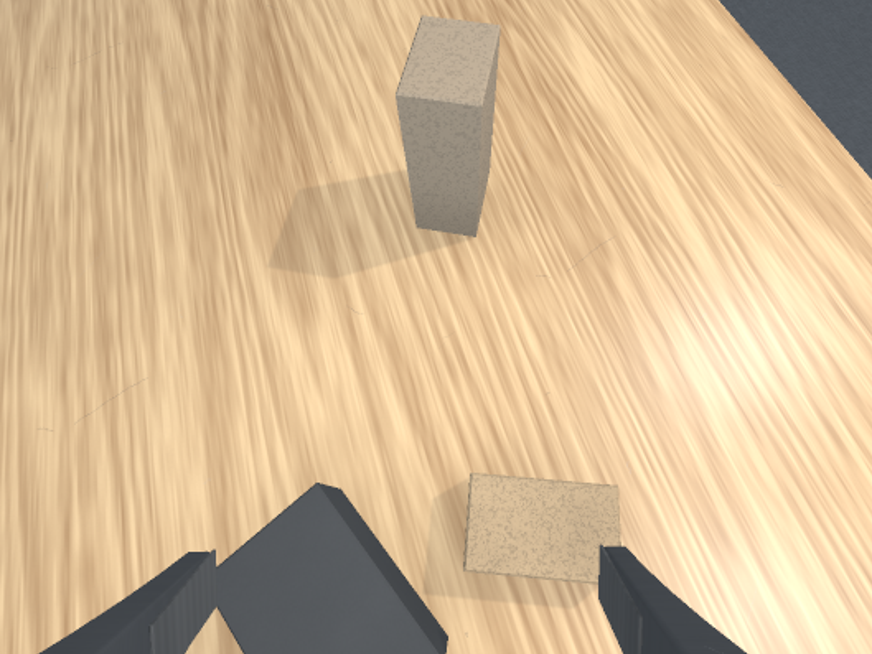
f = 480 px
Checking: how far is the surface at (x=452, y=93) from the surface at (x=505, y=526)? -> Roughly 150 millimeters.
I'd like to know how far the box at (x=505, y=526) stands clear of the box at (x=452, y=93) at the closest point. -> Roughly 112 millimeters.
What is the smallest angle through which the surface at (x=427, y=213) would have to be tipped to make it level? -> Roughly 90 deg.
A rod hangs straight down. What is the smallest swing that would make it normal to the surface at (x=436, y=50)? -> Roughly 0 deg.
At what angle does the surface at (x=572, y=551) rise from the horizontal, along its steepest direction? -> Roughly 0 deg.
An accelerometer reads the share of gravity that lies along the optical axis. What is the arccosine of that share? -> Roughly 22 deg.
